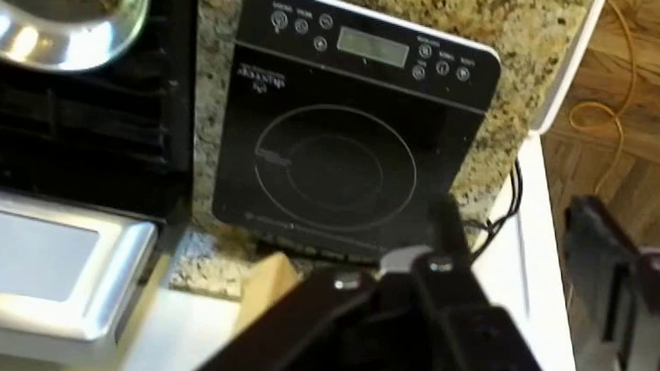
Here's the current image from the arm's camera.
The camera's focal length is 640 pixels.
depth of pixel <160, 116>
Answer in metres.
Roughly 0.866 meters from the viewpoint.
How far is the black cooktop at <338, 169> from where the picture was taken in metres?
About 0.814 meters.
